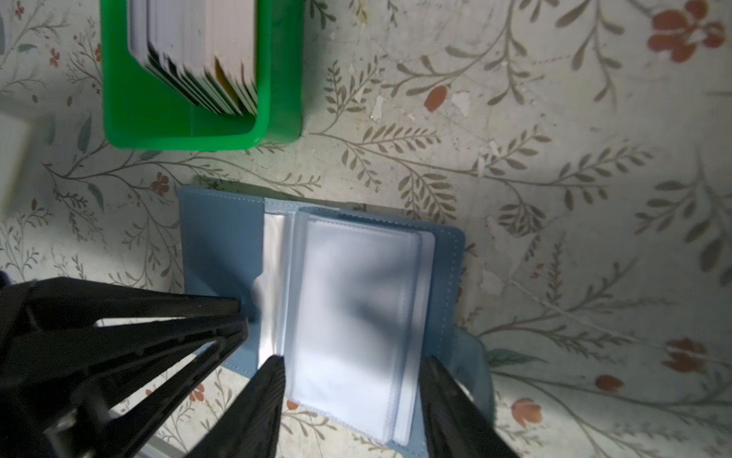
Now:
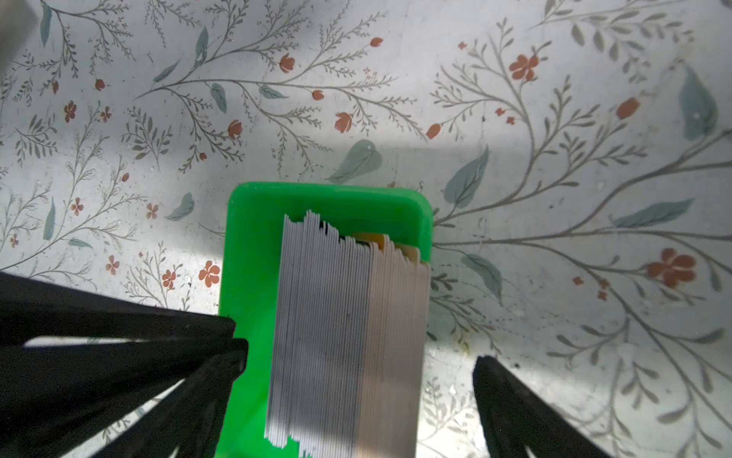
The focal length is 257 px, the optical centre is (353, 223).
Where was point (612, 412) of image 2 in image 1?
[507, 33]
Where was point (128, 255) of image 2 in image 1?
[66, 43]
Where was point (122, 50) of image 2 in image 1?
out of view
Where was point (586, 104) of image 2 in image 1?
out of view
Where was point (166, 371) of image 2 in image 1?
moved
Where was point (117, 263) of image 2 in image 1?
[58, 56]
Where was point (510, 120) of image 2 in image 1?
out of view
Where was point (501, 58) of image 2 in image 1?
out of view
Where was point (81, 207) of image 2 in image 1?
[23, 11]
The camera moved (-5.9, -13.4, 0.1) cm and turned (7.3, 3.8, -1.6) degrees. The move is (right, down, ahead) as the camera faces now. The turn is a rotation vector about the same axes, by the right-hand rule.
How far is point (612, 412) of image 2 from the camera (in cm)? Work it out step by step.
In image 1: (507, 33)
Lens distortion: small, but non-square pixels can throw off triangulation
Depth ~ 11.3 cm
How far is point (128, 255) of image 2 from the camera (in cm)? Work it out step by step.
In image 1: (66, 43)
Lens distortion: small, but non-square pixels can throw off triangulation
Depth ~ 19.6 cm
